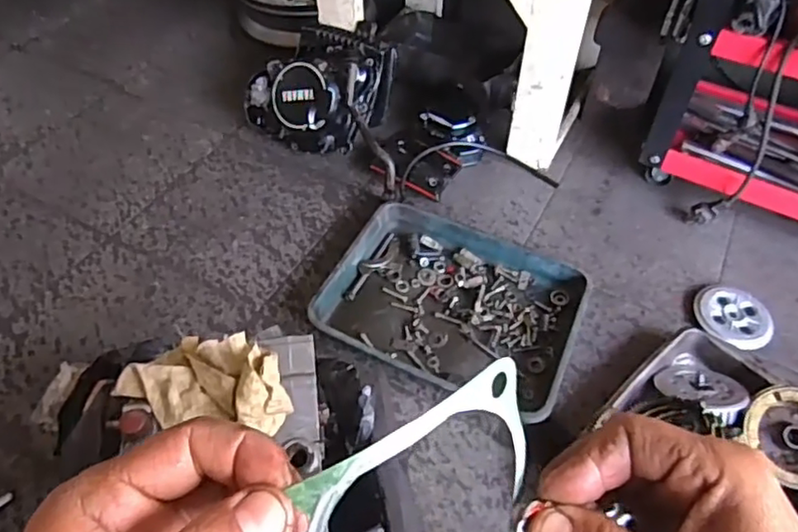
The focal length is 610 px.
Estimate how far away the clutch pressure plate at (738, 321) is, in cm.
91.7
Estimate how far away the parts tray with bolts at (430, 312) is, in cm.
90.6
